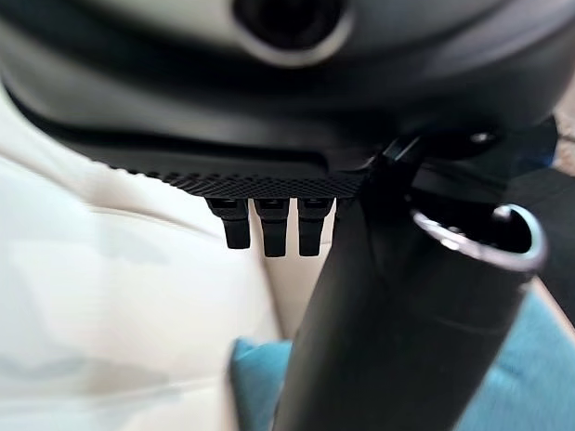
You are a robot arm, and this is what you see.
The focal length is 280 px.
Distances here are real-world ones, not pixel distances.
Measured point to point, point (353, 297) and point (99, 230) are 26cm apart.
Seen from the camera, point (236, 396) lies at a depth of 29cm.
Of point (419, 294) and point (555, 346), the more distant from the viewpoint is point (555, 346).
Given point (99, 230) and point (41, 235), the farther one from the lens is point (99, 230).
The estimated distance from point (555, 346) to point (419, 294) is 30cm.
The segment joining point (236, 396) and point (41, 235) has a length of 23cm.
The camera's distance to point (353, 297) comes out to 7cm.
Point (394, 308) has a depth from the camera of 6cm.
